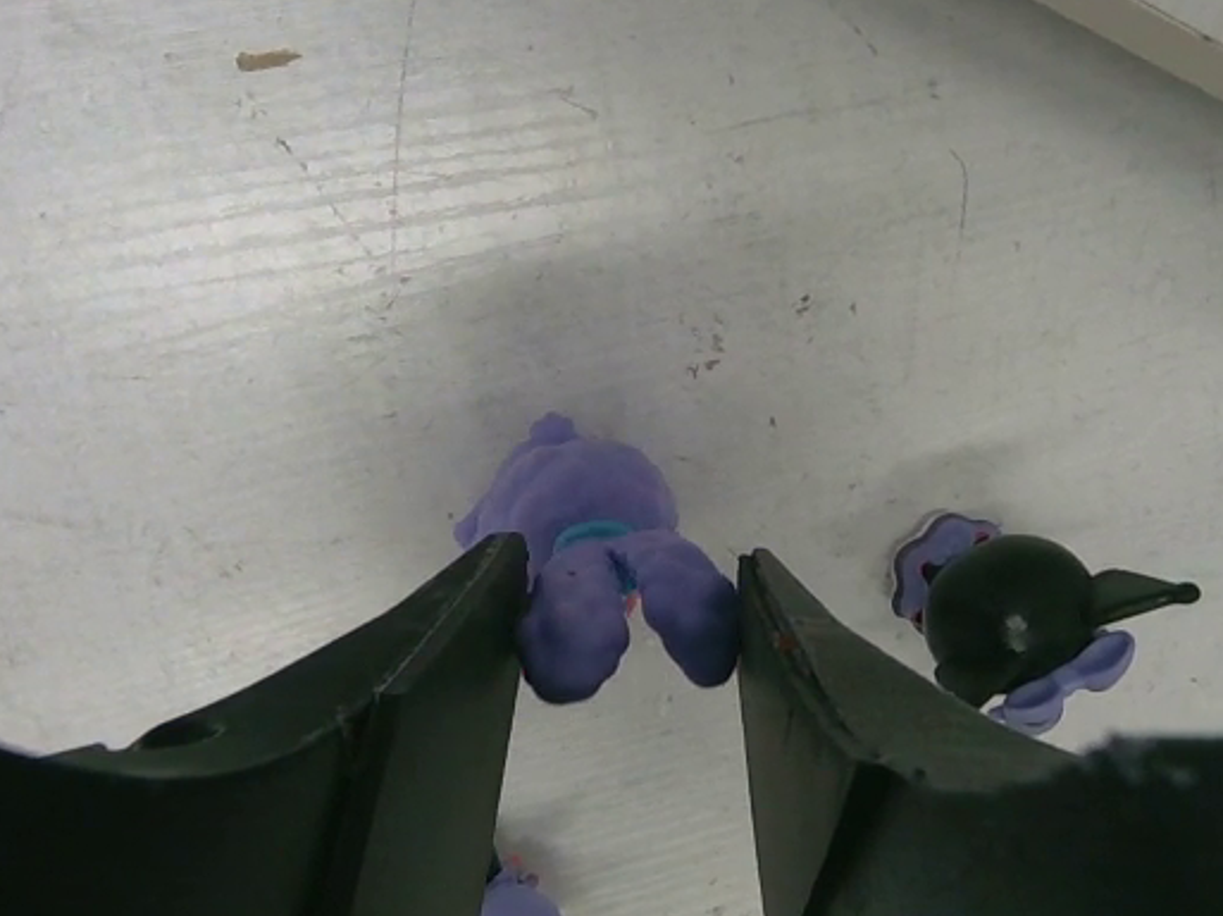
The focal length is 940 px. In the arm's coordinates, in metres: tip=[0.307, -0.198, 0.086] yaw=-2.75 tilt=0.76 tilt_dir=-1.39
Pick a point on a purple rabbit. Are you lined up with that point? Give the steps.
Purple rabbit: at (587, 504)
Spot straight below the gripper: (628, 564)
Offset right in the picture ~ -0.003 m
Offset up in the picture ~ 0.005 m
Picture right, in the arm's axes = (cos(yaw), sin(yaw)) = (cos(-2.75), sin(-2.75)) = (-0.924, -0.382)
Picture up, in the arm's axes = (-sin(yaw), cos(yaw)) = (0.382, -0.924)
Move = offset right * picture right + offset up * picture up = -0.003 * (-0.924, -0.382) + 0.005 * (0.382, -0.924) = (0.005, -0.003) m
Target = tip + move = (0.307, -0.198) + (0.005, -0.003) = (0.312, -0.201) m
Length of the move = sqrt(0.005**2 + (-0.003)**2) = 0.006 m
Lined up (within 0.02 m)? 0.006 < 0.02, so yes
